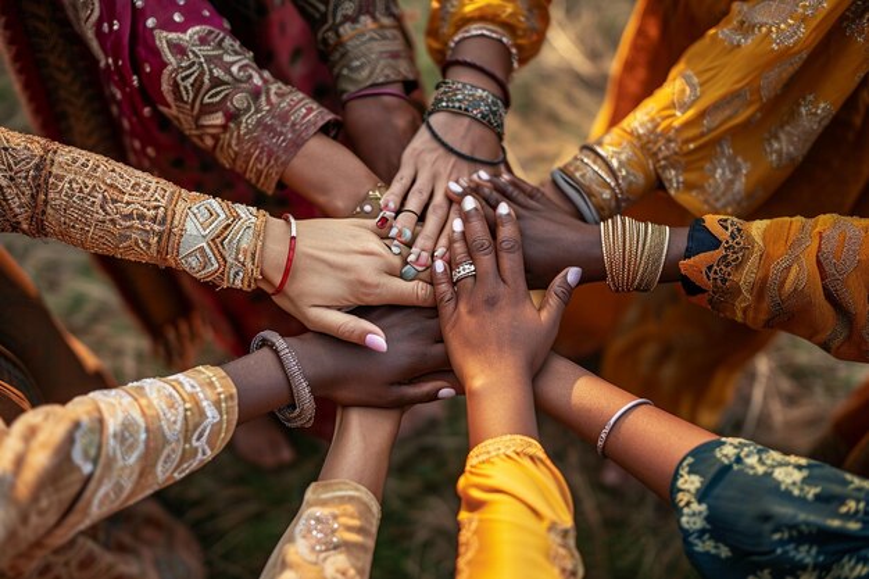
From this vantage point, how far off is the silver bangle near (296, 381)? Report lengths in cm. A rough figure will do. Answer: Around 90cm.
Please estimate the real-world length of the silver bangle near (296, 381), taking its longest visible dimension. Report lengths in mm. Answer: Around 69mm.
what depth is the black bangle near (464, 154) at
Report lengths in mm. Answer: Around 986mm.
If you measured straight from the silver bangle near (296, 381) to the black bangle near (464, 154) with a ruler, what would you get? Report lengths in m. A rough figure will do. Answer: Around 0.21m.
